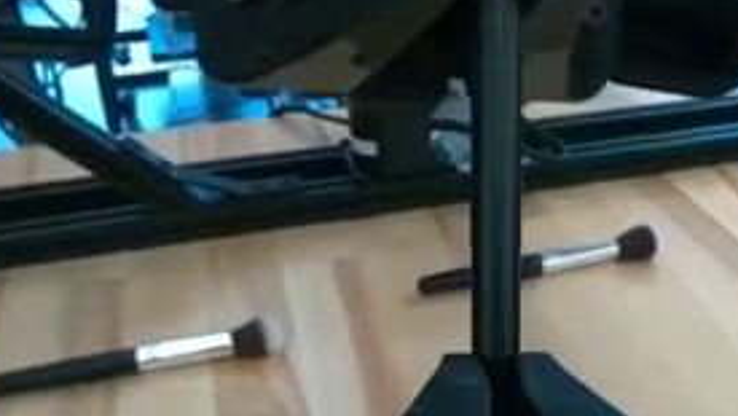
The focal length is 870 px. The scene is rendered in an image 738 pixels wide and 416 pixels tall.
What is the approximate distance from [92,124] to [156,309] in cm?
11.4

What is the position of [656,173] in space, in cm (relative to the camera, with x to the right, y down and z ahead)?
(19.4, -2.4, 57.9)

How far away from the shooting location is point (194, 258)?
1.700 feet

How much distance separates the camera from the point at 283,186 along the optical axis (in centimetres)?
54.2

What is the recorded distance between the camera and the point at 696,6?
0.638ft

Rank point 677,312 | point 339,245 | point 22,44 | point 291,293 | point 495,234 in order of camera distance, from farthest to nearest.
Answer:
1. point 339,245
2. point 291,293
3. point 677,312
4. point 22,44
5. point 495,234

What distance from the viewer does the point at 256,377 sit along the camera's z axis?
1.365ft

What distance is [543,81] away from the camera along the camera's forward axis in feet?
0.525

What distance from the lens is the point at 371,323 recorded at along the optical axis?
450 millimetres

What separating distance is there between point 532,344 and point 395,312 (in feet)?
0.245

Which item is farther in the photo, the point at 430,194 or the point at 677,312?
the point at 430,194

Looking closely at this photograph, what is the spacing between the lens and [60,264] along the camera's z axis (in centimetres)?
52.5

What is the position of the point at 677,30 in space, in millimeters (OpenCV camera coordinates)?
(70, -40, 197)

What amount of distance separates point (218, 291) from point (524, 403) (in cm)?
40.9

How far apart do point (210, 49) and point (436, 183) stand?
0.407m

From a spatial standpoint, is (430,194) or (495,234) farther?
(430,194)

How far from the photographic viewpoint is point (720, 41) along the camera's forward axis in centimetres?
19.7

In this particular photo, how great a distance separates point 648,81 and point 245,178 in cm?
40.7

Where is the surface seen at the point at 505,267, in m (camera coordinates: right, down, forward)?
(0.017, 0.007, 0.106)

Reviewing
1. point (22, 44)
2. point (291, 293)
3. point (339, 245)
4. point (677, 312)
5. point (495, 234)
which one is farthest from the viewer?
point (339, 245)

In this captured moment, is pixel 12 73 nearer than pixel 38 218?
Yes

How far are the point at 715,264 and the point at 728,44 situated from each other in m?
0.309

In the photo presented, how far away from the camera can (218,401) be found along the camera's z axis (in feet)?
1.325
